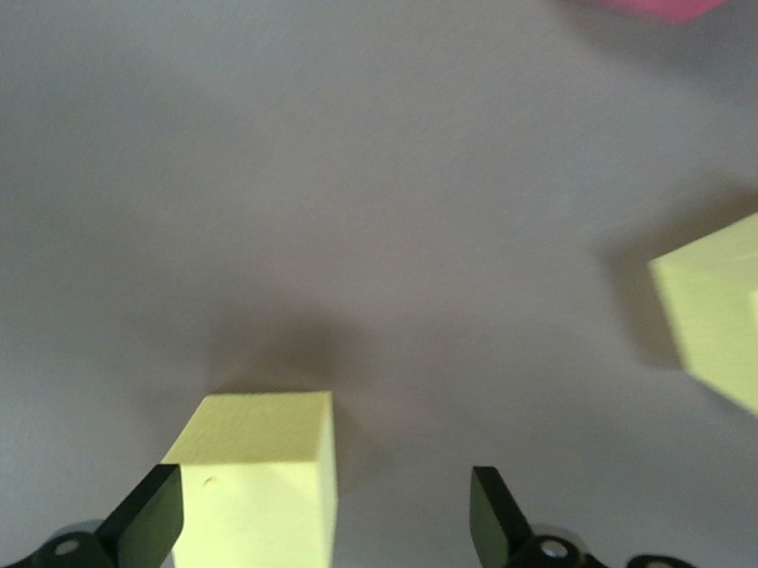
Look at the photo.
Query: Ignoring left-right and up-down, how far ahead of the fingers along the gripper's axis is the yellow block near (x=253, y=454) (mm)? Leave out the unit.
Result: 16
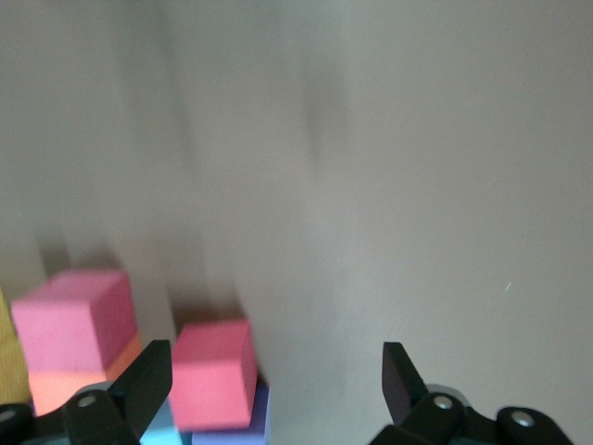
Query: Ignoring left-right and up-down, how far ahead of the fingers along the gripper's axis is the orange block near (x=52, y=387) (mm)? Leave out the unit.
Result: 104
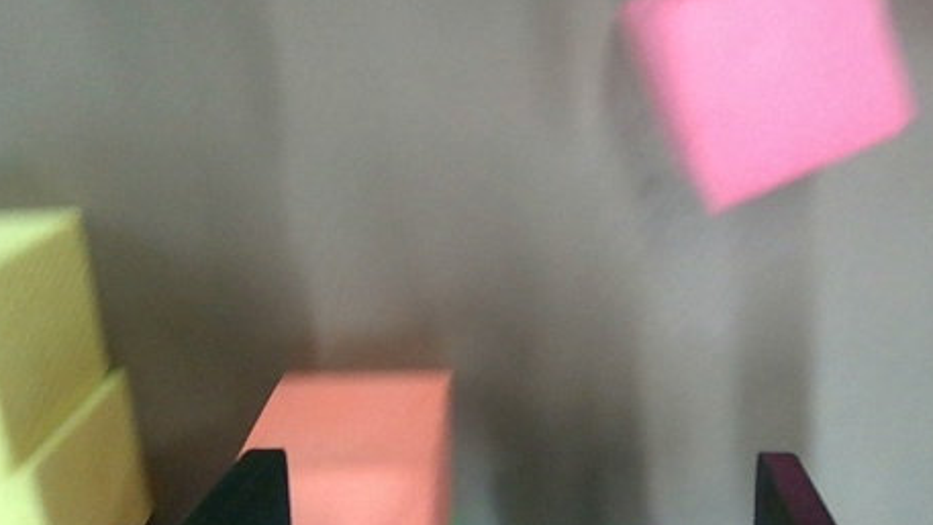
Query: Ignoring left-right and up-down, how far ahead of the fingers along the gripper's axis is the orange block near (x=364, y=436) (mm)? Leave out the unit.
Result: 74
